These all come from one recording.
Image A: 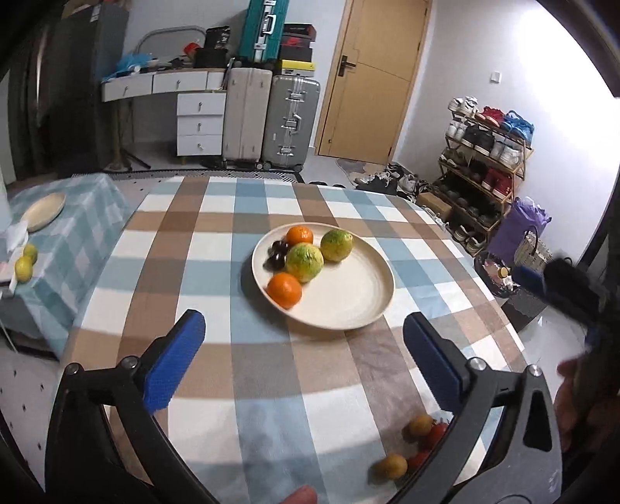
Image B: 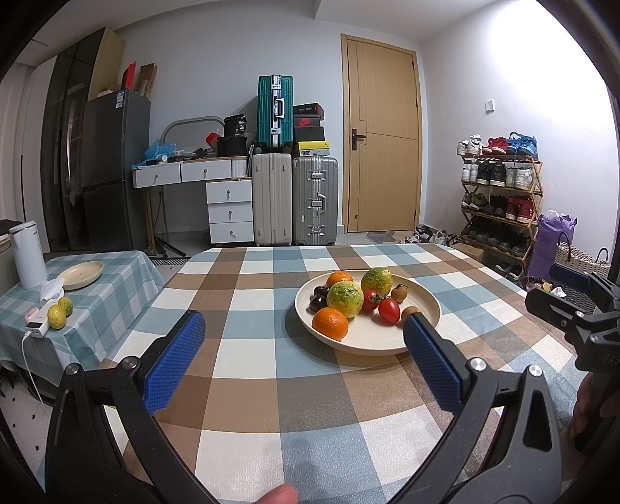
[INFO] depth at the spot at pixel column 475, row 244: 1.51m
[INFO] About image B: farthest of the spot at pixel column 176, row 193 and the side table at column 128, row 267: the spot at pixel column 176, row 193
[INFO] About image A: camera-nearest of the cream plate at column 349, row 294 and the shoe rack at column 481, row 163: the cream plate
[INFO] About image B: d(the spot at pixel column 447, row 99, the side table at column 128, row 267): 3.01m
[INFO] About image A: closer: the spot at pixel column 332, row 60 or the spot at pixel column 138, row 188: the spot at pixel column 138, row 188
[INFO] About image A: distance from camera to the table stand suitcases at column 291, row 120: 1.59m
